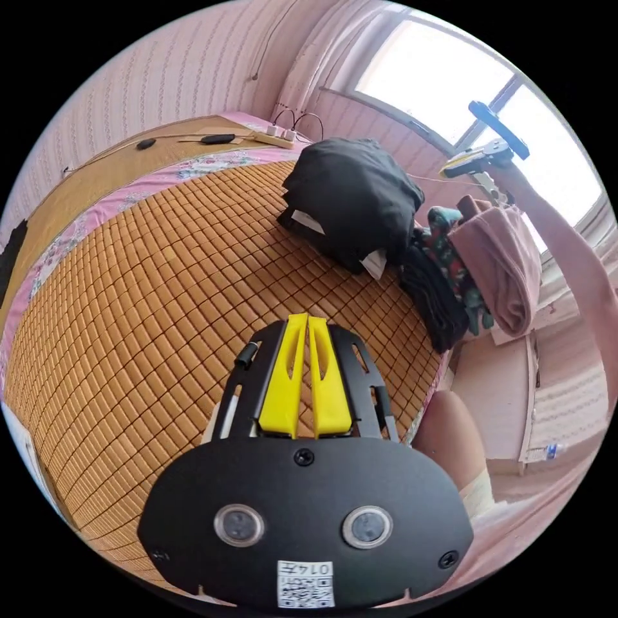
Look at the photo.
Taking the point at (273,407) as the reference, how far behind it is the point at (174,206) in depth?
Roughly 230 millimeters farther from the camera.

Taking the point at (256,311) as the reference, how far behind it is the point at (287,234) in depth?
Roughly 84 millimeters farther from the camera.

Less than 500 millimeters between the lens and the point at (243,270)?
Yes.

